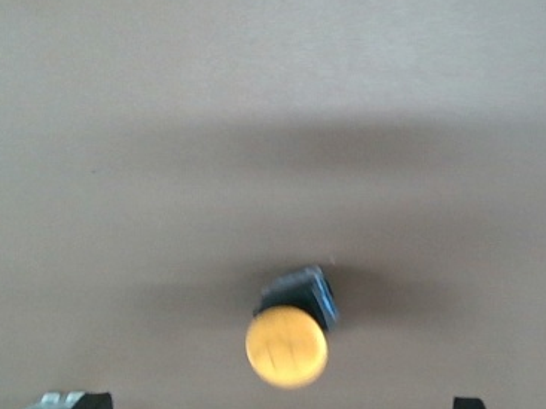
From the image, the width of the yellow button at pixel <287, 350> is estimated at 3.9 centimeters.
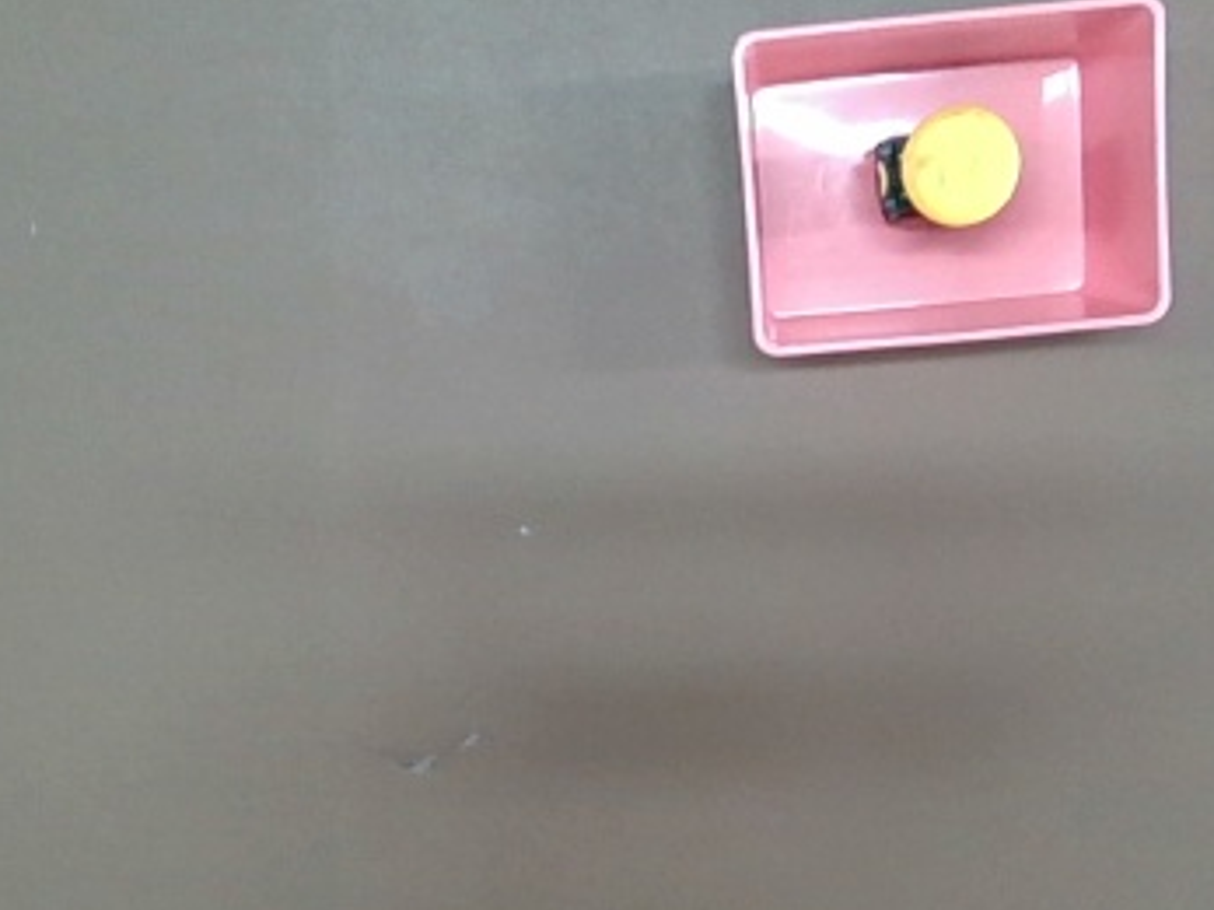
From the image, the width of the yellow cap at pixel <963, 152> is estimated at 4.0 centimeters.
